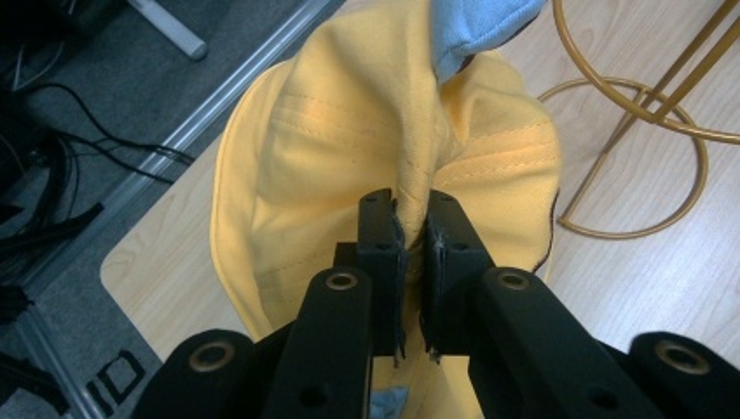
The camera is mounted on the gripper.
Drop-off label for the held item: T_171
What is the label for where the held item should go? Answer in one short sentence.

The held item should go to T_171.

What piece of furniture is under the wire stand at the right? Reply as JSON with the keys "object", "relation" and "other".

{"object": "wire stand", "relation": "on", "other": "table"}

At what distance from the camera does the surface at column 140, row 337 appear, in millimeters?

1038 mm

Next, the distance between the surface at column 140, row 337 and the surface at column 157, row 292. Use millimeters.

816 mm

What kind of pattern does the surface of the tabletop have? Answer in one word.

Woodgrain

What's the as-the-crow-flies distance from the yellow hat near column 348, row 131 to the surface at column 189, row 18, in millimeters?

1535 mm

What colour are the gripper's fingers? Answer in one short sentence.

The gripper's fingers are black.

